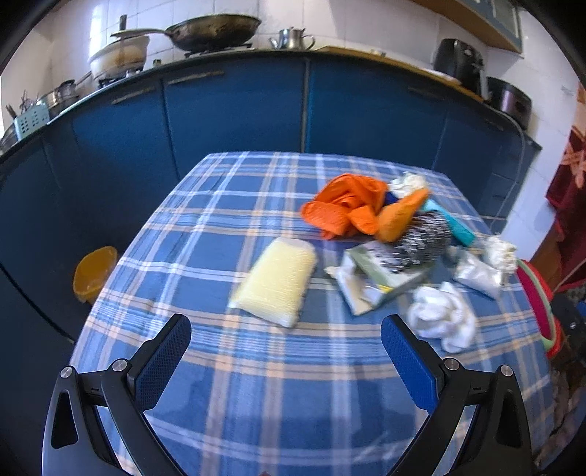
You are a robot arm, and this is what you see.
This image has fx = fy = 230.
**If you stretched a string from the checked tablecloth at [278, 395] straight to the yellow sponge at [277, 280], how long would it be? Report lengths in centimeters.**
9.1

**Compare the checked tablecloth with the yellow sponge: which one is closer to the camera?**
checked tablecloth

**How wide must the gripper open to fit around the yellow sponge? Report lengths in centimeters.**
5.1

